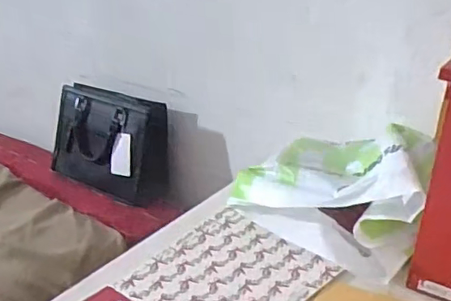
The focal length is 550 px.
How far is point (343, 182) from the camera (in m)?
0.673
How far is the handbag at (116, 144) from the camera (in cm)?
115.6
